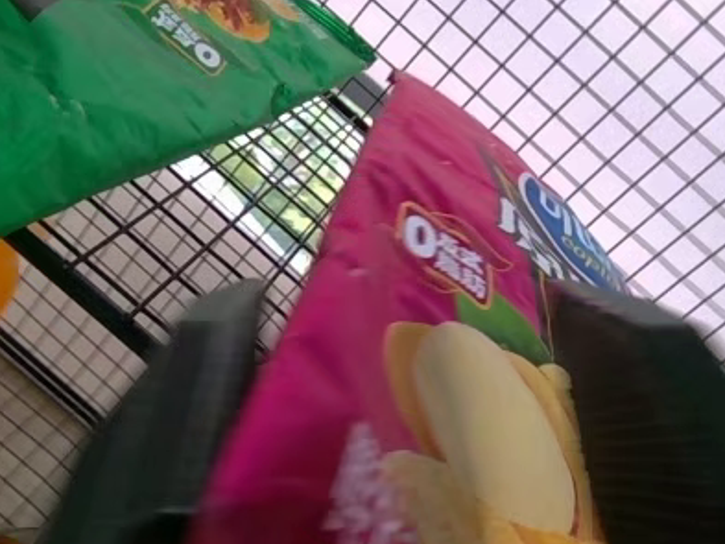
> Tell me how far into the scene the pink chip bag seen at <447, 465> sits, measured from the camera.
8.0 cm
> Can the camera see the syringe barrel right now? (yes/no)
no
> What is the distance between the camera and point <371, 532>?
6.9 cm
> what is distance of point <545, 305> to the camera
11.2 cm
